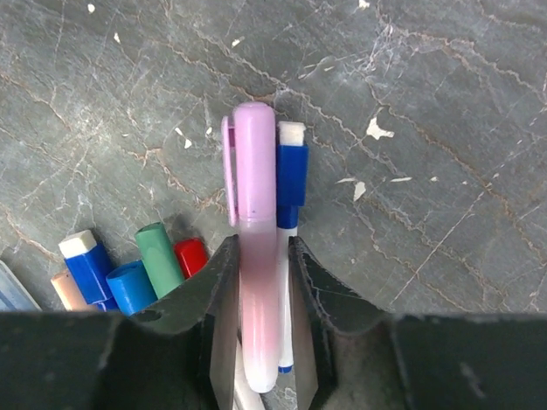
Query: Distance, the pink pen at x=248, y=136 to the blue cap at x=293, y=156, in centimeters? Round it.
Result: 2 centimeters.
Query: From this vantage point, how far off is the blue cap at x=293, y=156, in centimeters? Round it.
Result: 14 centimeters.
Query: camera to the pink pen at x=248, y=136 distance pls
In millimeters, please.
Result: 130 millimeters.
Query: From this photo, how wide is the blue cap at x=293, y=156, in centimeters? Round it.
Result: 1 centimeter.
